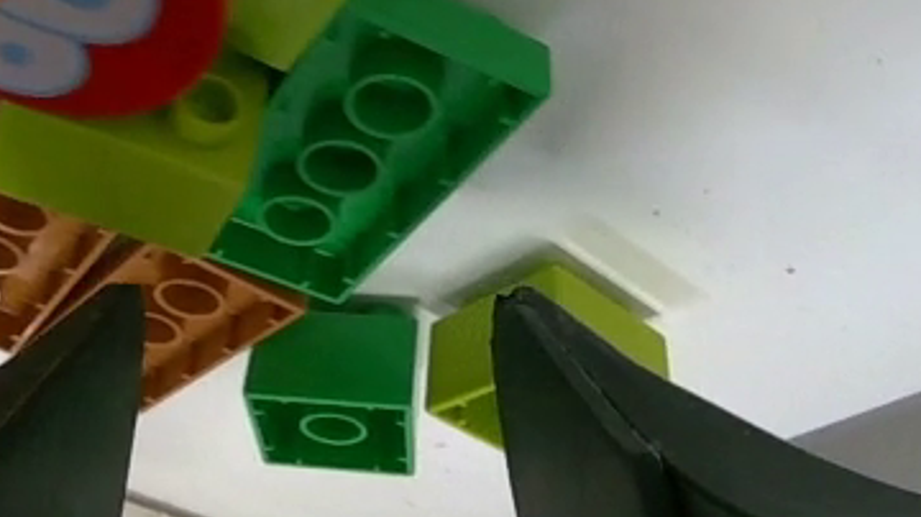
Question: Sideways move to line up with the little green brick at (333, 392), please. (in cm) Reply in plain English.
Answer: Around 0.3 centimetres right.

Question: Am I, at my fingertips, closer than 5 centimetres to the dark green brick at (395, 129)? Yes or no?
Answer: yes

Question: Do I correct left or right to get aligned with the orange plate at (8, 275)? Reply in plain English.
Answer: That's left.

Question: In a straight line, how far is the light green brick at (134, 167) from the fingertips? (in cm) Reply in plain English.
Answer: About 3.8 centimetres from the light green brick at (134, 167).

